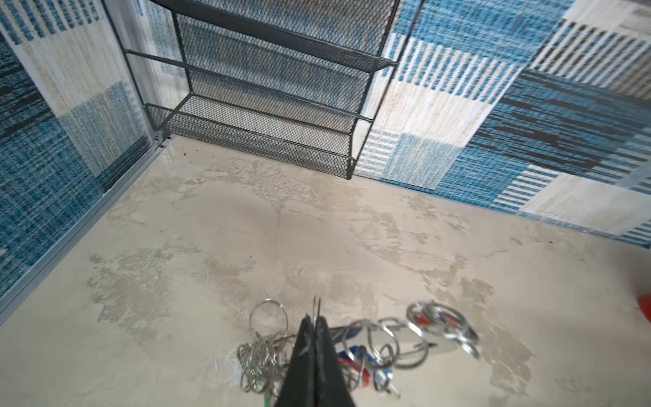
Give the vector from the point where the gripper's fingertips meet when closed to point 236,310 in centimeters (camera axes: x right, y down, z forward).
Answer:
(-9.7, 8.7, 19.9)

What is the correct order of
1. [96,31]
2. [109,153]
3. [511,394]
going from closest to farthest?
[511,394] < [96,31] < [109,153]

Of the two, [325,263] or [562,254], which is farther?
[562,254]

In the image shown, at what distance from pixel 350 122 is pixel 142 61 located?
0.38 meters

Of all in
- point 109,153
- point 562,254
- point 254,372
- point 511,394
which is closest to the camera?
point 254,372

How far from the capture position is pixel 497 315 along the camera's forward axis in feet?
1.16

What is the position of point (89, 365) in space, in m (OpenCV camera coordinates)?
(-0.231, 0.165, 0.237)

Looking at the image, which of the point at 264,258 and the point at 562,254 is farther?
the point at 562,254

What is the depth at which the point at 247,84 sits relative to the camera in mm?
398

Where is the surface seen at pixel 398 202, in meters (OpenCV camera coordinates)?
(0.179, 0.012, 0.475)

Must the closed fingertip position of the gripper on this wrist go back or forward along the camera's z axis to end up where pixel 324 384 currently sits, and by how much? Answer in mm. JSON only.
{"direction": "back", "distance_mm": 34}

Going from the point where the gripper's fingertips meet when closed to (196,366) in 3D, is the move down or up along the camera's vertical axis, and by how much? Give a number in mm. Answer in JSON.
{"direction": "down", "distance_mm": 125}

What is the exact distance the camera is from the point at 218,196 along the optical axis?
15.91 inches

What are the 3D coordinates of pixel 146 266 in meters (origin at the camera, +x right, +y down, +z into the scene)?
(-0.225, 0.089, 0.309)

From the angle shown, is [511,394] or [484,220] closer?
[511,394]

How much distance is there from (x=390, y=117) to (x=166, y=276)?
0.45m

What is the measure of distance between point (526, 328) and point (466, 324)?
104 mm

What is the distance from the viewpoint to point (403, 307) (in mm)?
334

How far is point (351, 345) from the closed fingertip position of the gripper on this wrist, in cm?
23.8

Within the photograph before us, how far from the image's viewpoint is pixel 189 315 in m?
0.28

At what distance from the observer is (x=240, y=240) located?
1.172ft

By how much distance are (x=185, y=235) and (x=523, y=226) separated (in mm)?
668

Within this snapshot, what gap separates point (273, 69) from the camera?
1.329 feet

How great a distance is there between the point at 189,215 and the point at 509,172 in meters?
0.63

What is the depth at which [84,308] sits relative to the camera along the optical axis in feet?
0.88

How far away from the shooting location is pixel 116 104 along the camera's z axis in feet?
1.33

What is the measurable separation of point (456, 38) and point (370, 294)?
38.5 cm
